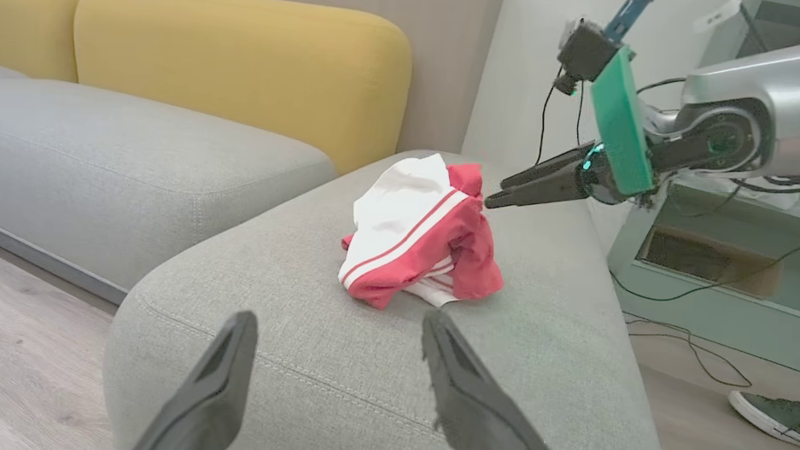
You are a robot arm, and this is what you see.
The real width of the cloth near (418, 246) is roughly 142 millimeters.
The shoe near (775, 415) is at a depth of 881 millimeters.
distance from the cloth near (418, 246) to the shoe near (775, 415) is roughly 1073 millimeters
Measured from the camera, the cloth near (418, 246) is 392 millimeters away.
